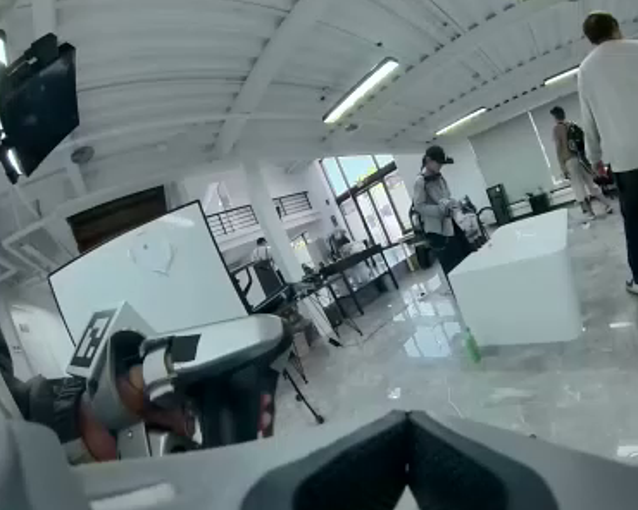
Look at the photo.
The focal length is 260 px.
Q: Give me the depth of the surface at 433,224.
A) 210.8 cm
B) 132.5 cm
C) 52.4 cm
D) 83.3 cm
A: A
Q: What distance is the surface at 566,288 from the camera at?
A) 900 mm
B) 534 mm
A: A
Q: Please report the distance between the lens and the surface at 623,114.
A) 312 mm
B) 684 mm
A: B
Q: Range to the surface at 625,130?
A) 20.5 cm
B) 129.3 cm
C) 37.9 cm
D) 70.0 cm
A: D
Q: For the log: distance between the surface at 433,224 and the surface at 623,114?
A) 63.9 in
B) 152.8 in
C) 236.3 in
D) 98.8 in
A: A
